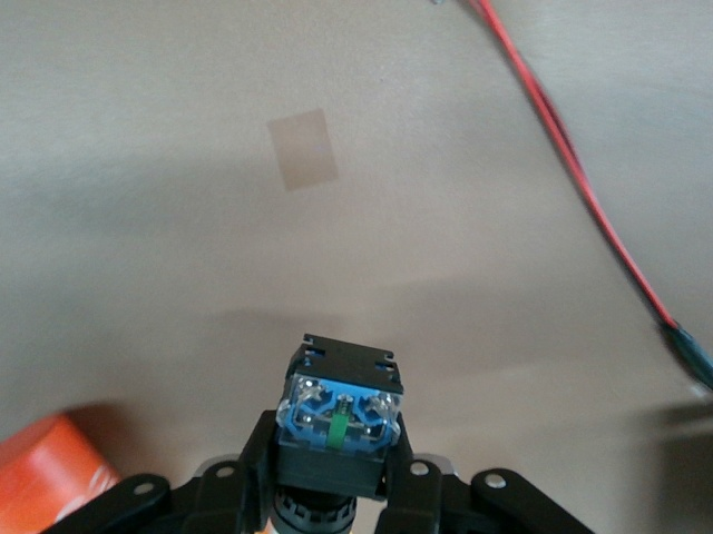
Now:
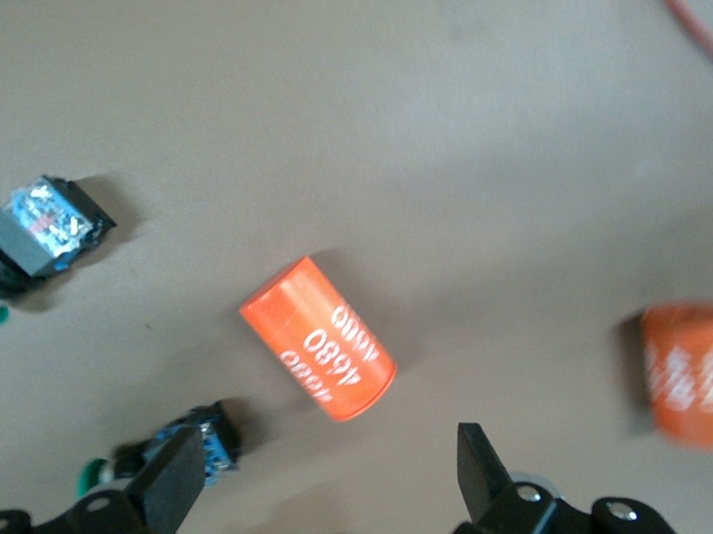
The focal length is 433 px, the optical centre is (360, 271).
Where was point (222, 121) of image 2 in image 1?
out of view
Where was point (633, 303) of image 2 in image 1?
hidden
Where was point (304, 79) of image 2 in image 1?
[86, 211]
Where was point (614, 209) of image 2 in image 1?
[465, 411]
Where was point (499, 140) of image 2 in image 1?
[334, 319]
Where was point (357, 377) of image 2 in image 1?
out of view
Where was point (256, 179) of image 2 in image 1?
[20, 316]
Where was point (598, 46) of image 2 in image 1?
[483, 230]
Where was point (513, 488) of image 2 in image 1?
on the gripper
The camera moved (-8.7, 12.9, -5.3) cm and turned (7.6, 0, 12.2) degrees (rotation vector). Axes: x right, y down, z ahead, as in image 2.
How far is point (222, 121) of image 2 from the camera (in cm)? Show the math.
Same point in image 1: out of view, so can't triangulate
Depth ≈ 23.4 cm
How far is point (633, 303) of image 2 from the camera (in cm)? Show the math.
Same point in image 1: hidden, so can't triangulate
Depth ≈ 28.2 cm
